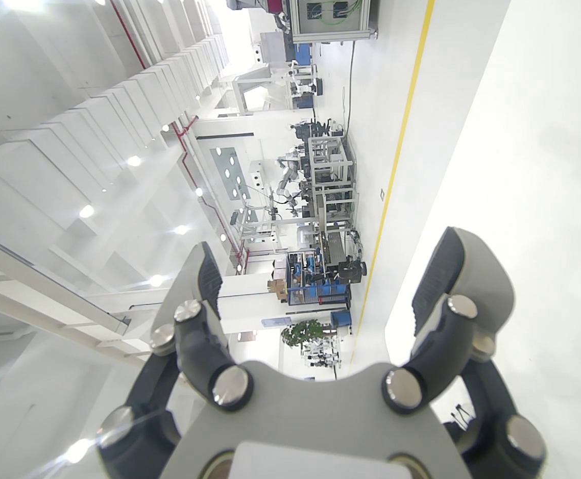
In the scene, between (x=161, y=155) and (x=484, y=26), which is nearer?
(x=484, y=26)

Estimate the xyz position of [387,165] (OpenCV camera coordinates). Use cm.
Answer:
(108.9, -82.9, 236.0)

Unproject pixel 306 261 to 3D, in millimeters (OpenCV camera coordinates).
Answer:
(430, 524, 5587)

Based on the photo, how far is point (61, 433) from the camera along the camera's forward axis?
16.086 ft

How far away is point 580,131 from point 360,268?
4167 millimetres

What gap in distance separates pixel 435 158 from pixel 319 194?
10.017ft

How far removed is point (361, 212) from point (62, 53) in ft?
18.541

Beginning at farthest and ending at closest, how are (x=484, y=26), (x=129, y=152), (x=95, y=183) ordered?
(x=129, y=152) > (x=95, y=183) > (x=484, y=26)

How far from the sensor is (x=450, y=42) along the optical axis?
1143mm

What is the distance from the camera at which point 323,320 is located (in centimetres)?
583.6

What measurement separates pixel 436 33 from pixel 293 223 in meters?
3.978

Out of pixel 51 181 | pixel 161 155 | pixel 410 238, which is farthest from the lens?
pixel 161 155

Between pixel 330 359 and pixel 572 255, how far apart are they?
6871mm

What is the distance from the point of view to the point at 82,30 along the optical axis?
431.1 cm

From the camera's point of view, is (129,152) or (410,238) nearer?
(410,238)

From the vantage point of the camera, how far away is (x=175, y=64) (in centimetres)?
509.4

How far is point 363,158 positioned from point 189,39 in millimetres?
6163

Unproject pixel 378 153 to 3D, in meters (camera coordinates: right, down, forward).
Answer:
(1.088, -1.060, 2.593)

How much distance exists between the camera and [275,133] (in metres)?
6.642

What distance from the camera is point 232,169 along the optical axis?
24.085ft

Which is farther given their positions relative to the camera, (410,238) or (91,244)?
(91,244)

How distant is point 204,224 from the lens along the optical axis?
737.4cm

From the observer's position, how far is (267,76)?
6313 mm
